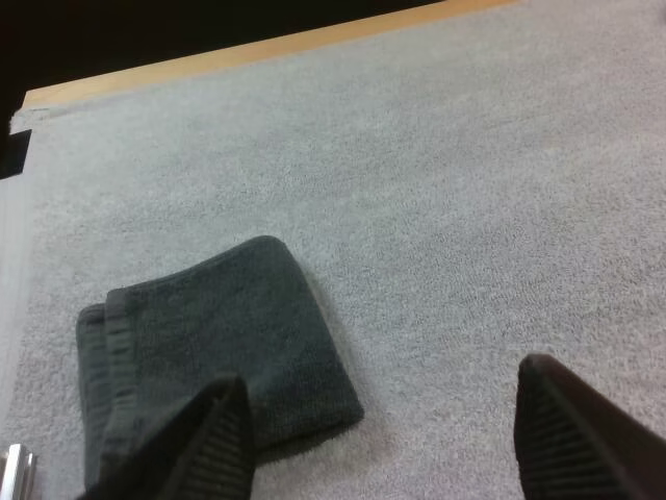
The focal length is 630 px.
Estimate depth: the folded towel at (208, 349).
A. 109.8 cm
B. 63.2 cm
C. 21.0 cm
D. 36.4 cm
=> D
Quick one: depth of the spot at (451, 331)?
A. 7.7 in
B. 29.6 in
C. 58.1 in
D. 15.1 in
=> D
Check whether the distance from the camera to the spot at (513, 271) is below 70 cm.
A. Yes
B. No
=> A
